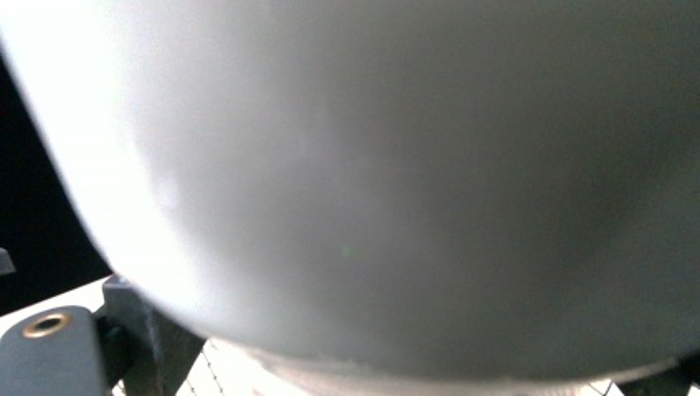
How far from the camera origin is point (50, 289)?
16.04 inches

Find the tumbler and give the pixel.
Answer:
(395, 165)

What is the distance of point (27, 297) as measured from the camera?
0.389m

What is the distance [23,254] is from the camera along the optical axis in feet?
1.245
